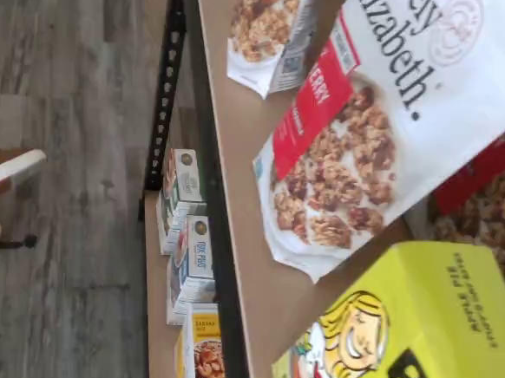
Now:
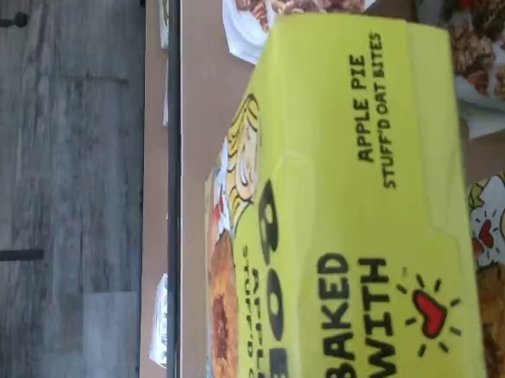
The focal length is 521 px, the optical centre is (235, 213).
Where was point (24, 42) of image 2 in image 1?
[32, 260]
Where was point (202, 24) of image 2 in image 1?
[249, 241]
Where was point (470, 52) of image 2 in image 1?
hidden
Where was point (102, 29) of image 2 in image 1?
[105, 243]
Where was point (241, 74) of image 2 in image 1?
[284, 276]
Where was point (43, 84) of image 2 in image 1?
[50, 296]
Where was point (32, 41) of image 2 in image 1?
[40, 259]
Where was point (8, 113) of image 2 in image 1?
[15, 327]
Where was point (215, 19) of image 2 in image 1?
[258, 236]
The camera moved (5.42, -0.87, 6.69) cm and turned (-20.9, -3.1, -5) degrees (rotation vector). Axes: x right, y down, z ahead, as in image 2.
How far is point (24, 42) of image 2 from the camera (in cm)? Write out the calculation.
Same point in image 1: (32, 260)
Lens distortion: small
Corrected for the turn = (32, 260) rotated by (20.9, 3.1, 5) degrees = (62, 50)
Disparity in x = 62 − 24 = 38 px
Pixels from centre = 62 − 235 = -173 px
Depth = (focal length × move right − pixels from centre × move ahead) ÷ disparity = (521 × 5.42 − (-173) × 6.69) ÷ 38 = (2823.82 − (-1157.37)) ÷ 38 = 3981.19 ÷ 38 = 104.8 cm
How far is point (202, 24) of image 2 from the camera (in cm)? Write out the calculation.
Same point in image 1: (249, 241)
Lens distortion: small
Corrected for the turn = (249, 241) rotated by (20.9, 3.1, 5) degrees = (285, 48)
Disparity in x = 285 − 202 = 83 px
Pixels from centre = 285 − 235 = 50 px
Depth = (focal length × move right − pixels from centre × move ahead) ÷ disparity = (521 × 5.42 − 50 × 6.69) ÷ 83 = (2823.82 − 334.5) ÷ 83 = 2489.32 ÷ 83 = 30.0 cm
